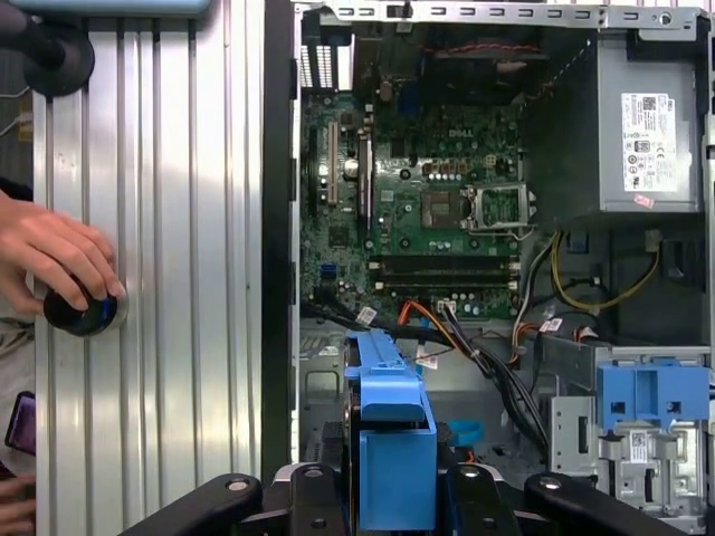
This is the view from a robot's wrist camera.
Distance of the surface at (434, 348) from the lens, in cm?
about 43.4 centimeters
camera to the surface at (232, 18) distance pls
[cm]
about 50.0 centimeters
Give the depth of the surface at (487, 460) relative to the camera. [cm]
about 45.8 centimeters
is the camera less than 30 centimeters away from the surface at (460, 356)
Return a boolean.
false
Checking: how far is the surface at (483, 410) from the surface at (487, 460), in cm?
about 5.1 centimeters
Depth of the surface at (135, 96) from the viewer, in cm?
about 49.4 centimeters
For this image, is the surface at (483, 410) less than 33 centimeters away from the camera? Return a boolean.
false
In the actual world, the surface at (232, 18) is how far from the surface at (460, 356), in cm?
about 45.8 centimeters
